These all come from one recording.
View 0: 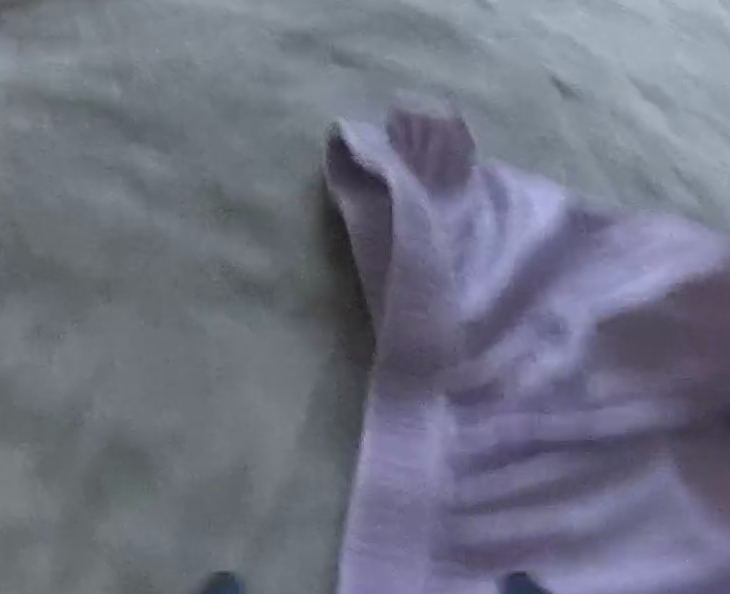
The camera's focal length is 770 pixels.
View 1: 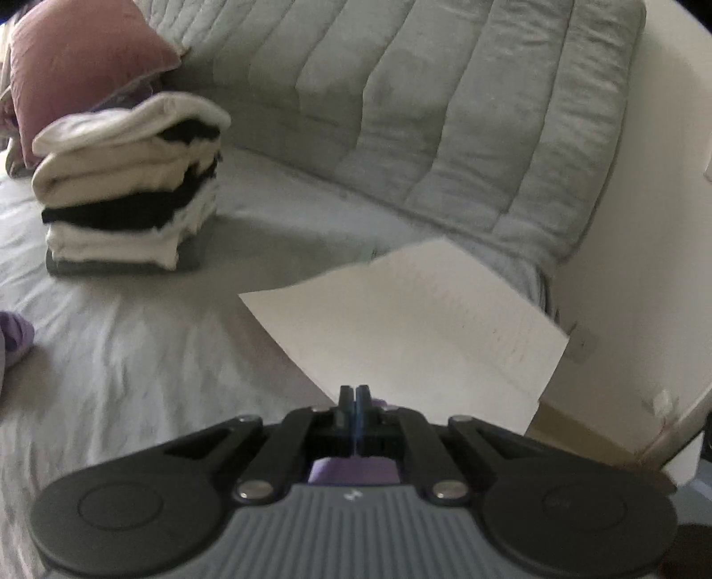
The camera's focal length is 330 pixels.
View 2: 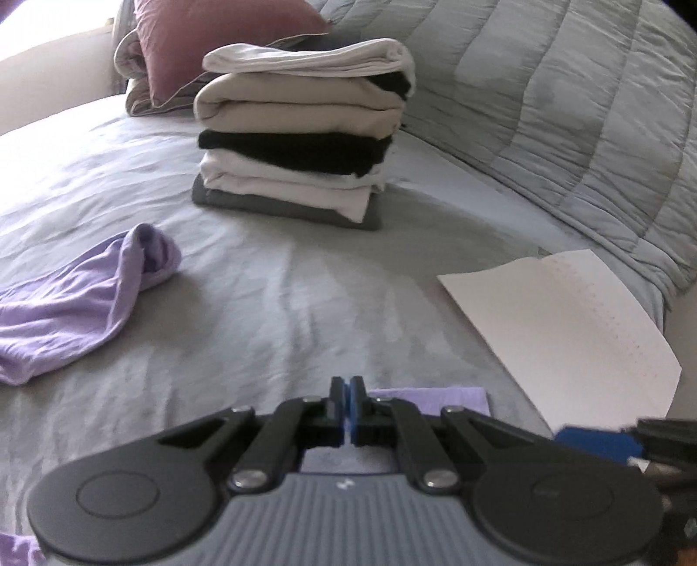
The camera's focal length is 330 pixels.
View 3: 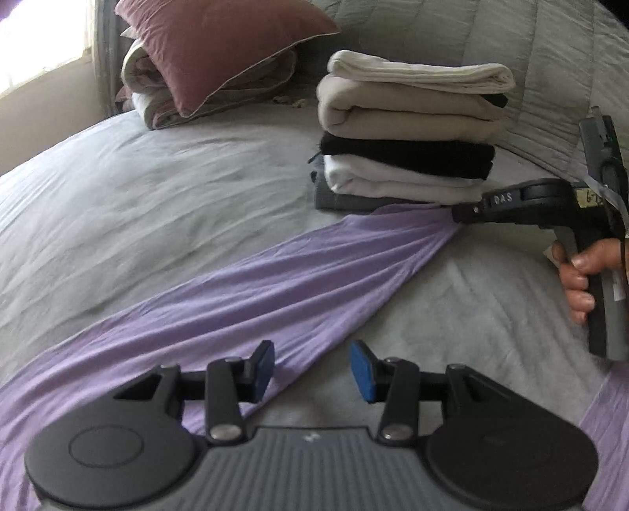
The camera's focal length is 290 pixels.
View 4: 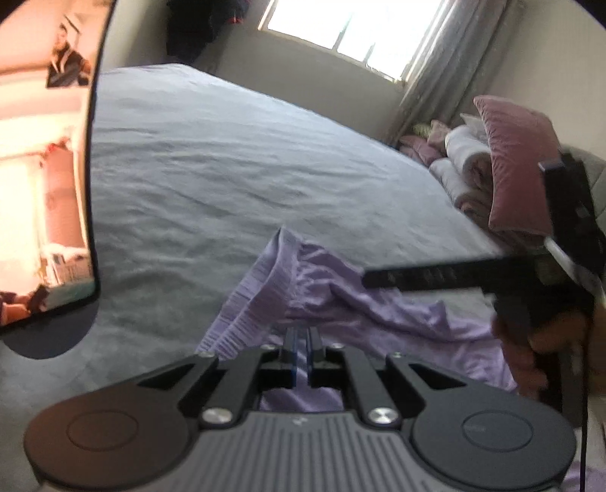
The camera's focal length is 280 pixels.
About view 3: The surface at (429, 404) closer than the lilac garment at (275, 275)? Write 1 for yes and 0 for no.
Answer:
1
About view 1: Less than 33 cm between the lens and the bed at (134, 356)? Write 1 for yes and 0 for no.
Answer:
1
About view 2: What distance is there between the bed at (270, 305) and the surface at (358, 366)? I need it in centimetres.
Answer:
roughly 7.2 cm
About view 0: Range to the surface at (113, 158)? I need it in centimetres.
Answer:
roughly 25.0 cm
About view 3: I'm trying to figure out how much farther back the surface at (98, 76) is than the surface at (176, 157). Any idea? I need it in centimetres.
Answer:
roughly 78.1 cm
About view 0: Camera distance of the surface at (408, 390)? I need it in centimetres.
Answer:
roughly 22.5 cm
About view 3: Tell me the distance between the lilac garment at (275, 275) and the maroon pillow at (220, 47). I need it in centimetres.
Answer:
roughly 55.8 cm
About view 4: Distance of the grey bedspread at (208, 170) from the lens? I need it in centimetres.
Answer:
roughly 33.7 cm
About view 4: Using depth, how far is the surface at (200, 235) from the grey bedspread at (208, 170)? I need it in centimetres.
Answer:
roughly 14.3 cm
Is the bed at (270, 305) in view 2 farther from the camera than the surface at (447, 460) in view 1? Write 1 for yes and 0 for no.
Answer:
1
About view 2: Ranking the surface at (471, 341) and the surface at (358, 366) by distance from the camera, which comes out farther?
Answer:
the surface at (471, 341)
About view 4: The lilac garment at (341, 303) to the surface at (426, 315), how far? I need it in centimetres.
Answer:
roughly 9.3 cm
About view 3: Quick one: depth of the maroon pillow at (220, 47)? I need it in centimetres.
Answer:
roughly 45.7 cm
